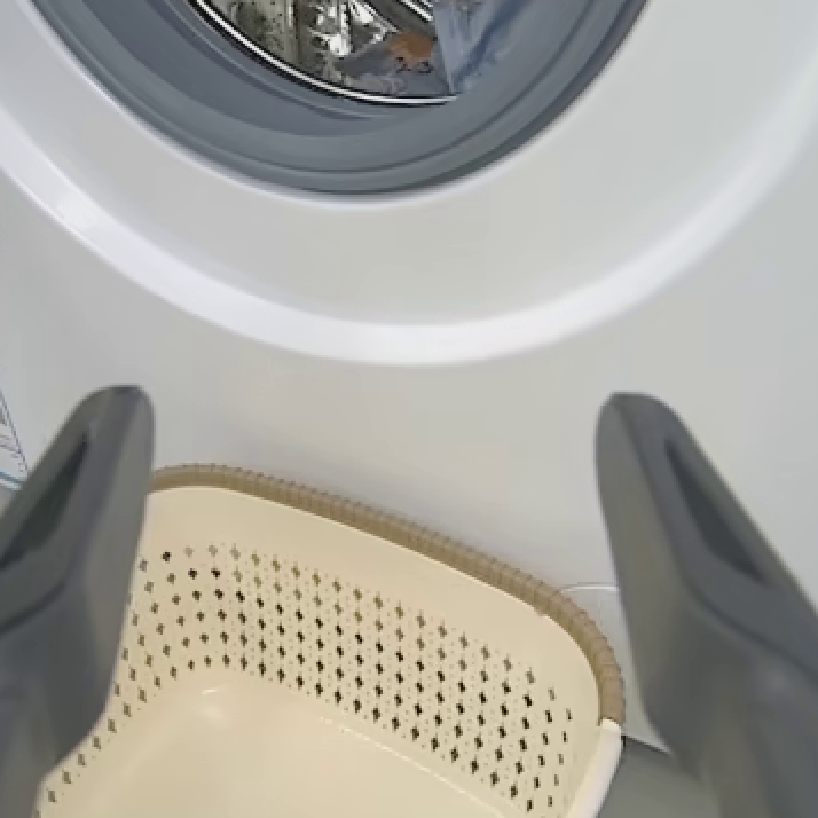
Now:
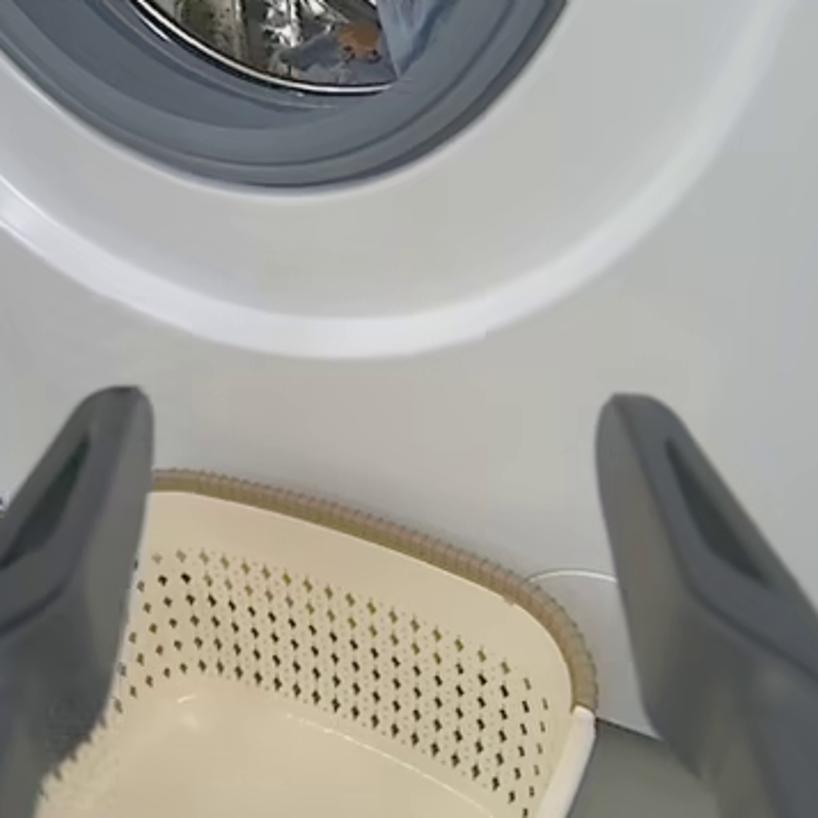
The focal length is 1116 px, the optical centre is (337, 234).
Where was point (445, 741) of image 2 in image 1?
[465, 747]
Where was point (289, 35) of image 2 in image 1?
[338, 43]
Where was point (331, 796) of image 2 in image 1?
[351, 795]
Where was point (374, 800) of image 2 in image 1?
[394, 802]
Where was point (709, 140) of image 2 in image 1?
[768, 169]
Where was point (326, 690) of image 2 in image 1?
[350, 691]
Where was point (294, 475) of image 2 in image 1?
[330, 477]
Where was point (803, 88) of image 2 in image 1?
out of view
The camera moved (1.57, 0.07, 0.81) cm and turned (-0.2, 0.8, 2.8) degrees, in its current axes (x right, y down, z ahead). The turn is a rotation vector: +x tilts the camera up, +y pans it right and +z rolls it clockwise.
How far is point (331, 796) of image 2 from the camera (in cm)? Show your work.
In image 1: (351, 795)
Lens distortion: small
Corrected for the turn = (351, 795) rotated by (0.2, -0.8, -2.8) degrees = (363, 789)
Parallax in x = 363 − 331 = 32 px
Pixels from centre = 363 − 337 = 26 px
Depth = (focal length × move right − pixels from centre × move ahead) ÷ parallax = (1116 × 1.57 − 26 × 0.81) ÷ 32 = (1752.12 − 21.06) ÷ 32 = 1731.06 ÷ 32 = 54.1 cm
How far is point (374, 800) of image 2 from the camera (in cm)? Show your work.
In image 1: (394, 802)
Lens distortion: small
Corrected for the turn = (394, 802) rotated by (0.2, -0.8, -2.8) degrees = (406, 794)
Parallax in x = 406 − 374 = 32 px
Pixels from centre = 406 − 337 = 69 px
Depth = (focal length × move right − pixels from centre × move ahead) ÷ parallax = (1116 × 1.57 − 69 × 0.81) ÷ 32 = (1752.12 − 55.89) ÷ 32 = 1696.23 ÷ 32 = 53.0 cm
